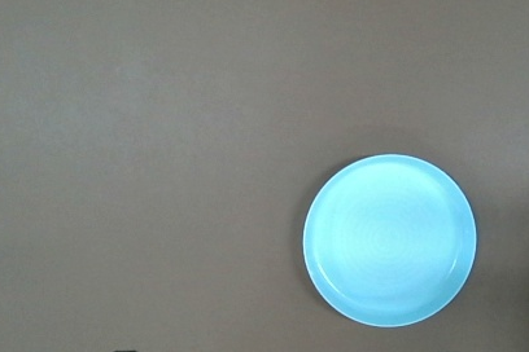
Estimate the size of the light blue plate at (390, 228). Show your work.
Actual size: about 18.4 cm
Edge pixels: (389, 155), (389, 326)
Apparent size = 326 - 155 = 171 px
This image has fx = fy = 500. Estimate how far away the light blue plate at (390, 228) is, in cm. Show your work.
Distance from the camera = focal length * actual size / apparent size = 500 * 18.4 / 171 = 53.8 cm
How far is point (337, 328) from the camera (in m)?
0.556
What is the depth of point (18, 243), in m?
0.535
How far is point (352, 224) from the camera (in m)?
0.546
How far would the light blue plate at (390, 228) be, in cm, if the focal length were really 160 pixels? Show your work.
Distance from the camera = focal length * actual size / apparent size = 160 * 18.4 / 171 = 17.2 cm
